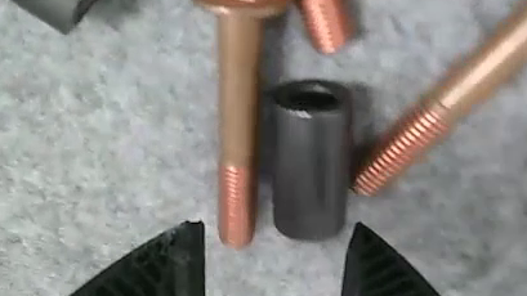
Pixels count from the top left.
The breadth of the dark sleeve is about 2 cm.
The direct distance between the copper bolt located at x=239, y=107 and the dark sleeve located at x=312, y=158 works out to 2 cm.
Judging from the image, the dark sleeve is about 4 cm long.
